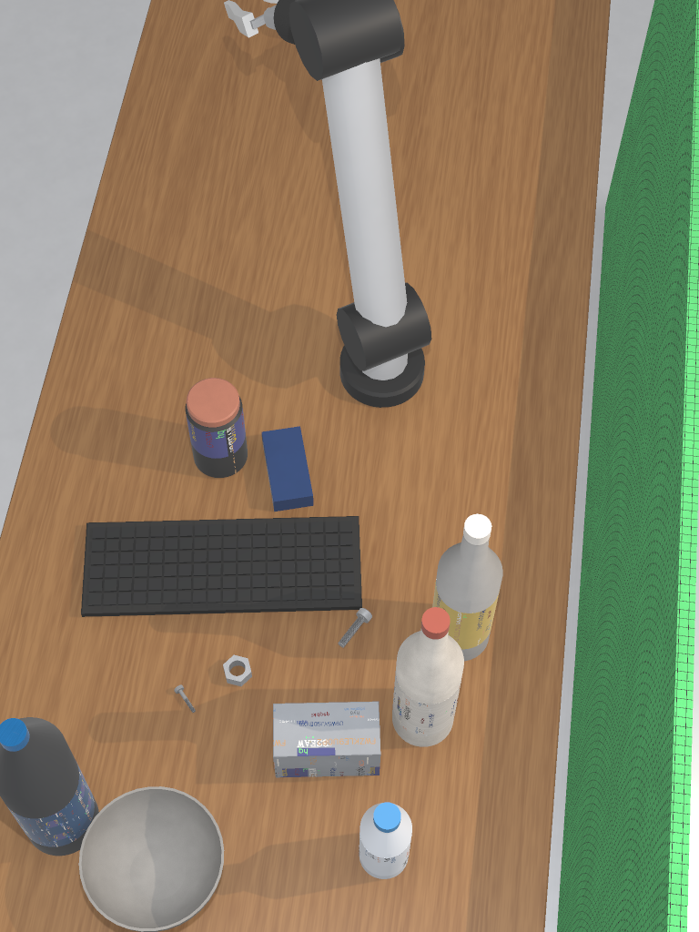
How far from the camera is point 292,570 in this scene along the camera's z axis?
75.65 inches

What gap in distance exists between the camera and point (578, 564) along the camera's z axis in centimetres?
283.7

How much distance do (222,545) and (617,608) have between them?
2.096 feet

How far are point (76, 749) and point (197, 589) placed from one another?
250mm

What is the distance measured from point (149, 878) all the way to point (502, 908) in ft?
1.353

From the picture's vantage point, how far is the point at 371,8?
1.628 metres

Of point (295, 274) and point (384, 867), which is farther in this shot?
point (295, 274)

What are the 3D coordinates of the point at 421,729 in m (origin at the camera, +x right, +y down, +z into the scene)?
(0.086, 0.313, 1.770)

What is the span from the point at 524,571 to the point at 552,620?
0.076 m

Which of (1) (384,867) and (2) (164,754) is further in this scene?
(2) (164,754)

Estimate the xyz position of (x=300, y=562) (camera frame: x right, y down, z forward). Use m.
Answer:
(-0.063, 0.125, 1.927)

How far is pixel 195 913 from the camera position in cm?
165.8

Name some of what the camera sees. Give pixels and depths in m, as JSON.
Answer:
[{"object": "keyboard", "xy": [222, 566], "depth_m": 1.927}, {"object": "bowl", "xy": [151, 859], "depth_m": 1.752}]

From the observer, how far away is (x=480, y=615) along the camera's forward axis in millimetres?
1760

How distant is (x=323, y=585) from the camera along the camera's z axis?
6.272 feet

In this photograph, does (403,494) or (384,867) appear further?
(403,494)

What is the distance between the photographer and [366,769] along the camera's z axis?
5.856 ft

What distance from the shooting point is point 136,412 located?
6.747 feet
